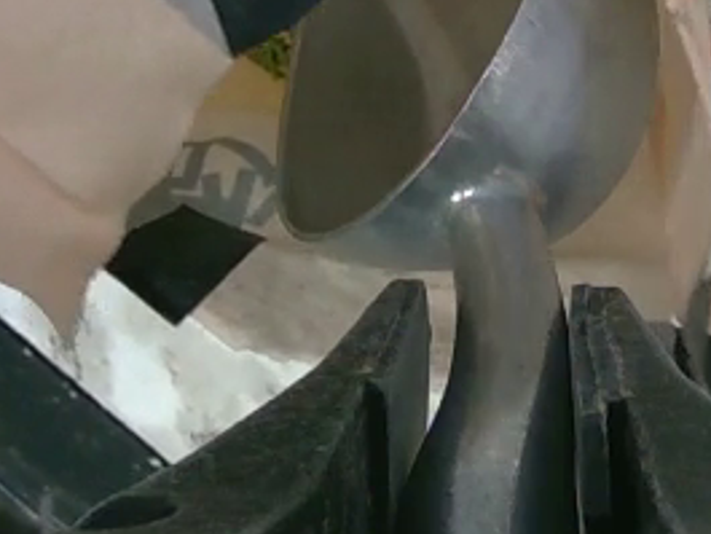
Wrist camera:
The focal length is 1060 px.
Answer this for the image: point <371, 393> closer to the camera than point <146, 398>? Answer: Yes.
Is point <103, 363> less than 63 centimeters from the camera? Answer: Yes.
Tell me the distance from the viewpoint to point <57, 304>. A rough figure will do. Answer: 12 centimeters.
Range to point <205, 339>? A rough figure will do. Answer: 44 centimeters.
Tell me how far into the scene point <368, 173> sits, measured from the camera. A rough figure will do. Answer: 17 centimeters.
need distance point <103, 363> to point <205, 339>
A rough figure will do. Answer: 5 centimeters.
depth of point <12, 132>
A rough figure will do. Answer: 12 centimeters.
